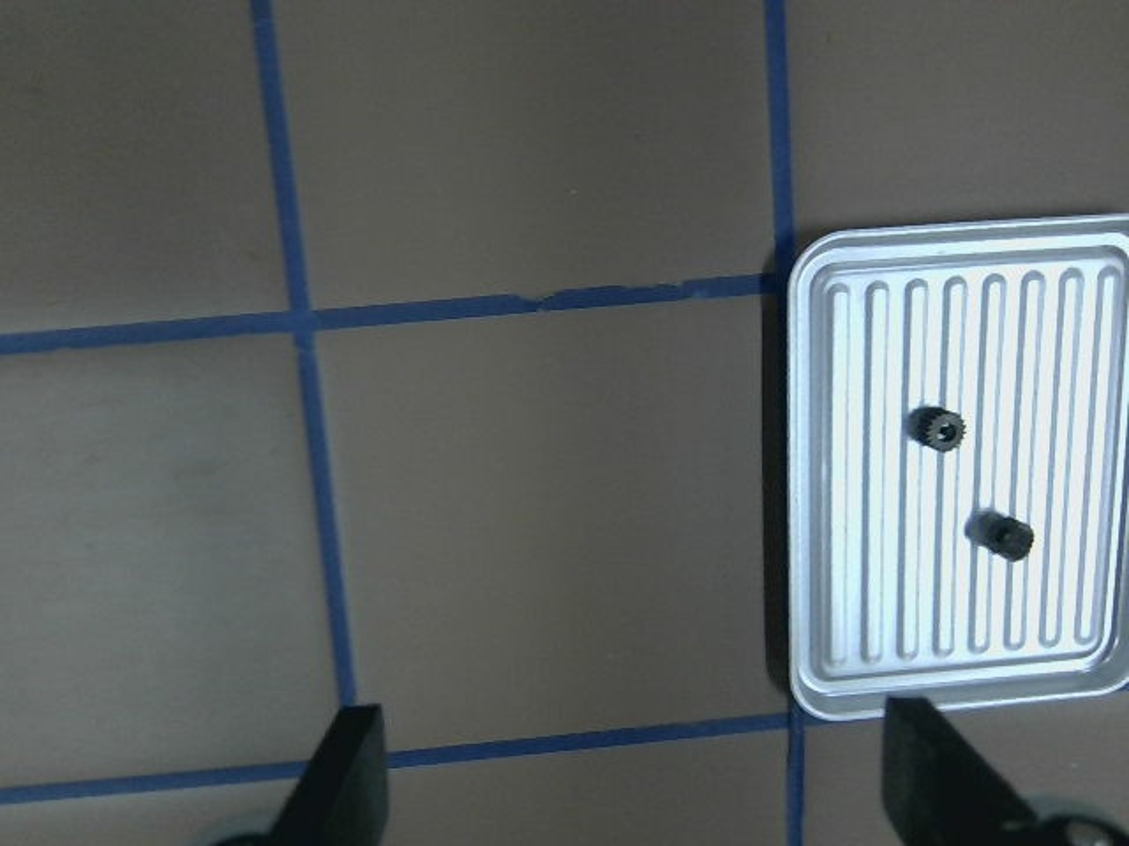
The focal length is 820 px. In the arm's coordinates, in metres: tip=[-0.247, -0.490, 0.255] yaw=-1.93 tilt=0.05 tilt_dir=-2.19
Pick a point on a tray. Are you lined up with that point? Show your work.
Tray: at (985, 325)
Going straight down, the gripper lands at: (567, 471)
Error right in the picture ≈ 0.216 m
Error up in the picture ≈ 0.070 m
Picture right, in the arm's axes = (cos(yaw), sin(yaw)) = (cos(-1.93), sin(-1.93)) = (-0.352, -0.936)
Picture up, in the arm's axes = (-sin(yaw), cos(yaw)) = (0.936, -0.352)
Move = error right · picture right + error up · picture up = 0.216 · (-0.352, -0.936) + 0.070 · (0.936, -0.352) = (-0.011, -0.227) m
New position = tip + move = (-0.247, -0.490) + (-0.011, -0.227) = (-0.258, -0.717) m
Length of the move = √((-0.011)² + (-0.227)²) = 0.227 m
Lined up (within 0.02 m)? 0.227 ≥ 0.02, so no
